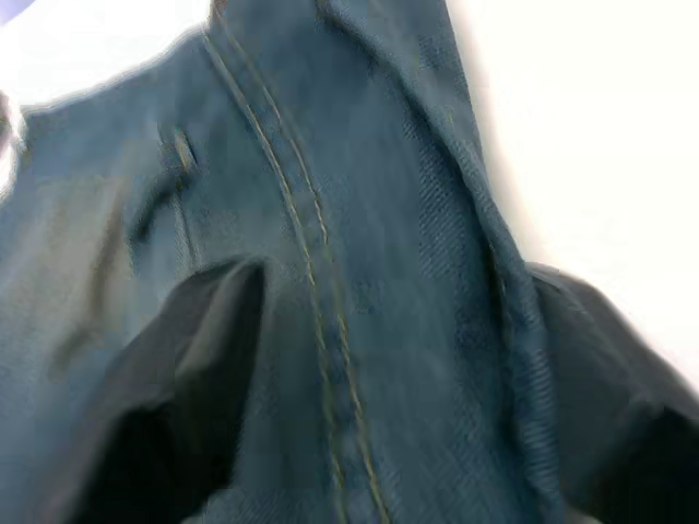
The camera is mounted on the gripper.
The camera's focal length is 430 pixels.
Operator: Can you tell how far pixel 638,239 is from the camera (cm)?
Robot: 8.9 cm.
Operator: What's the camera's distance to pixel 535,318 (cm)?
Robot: 7.3 cm.
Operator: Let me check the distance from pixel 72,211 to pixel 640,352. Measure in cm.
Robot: 17.7 cm.
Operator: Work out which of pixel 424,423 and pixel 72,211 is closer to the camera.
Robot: Pixel 424,423.
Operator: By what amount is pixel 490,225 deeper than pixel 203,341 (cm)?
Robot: 2.1 cm.
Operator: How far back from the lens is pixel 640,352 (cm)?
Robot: 6.2 cm.
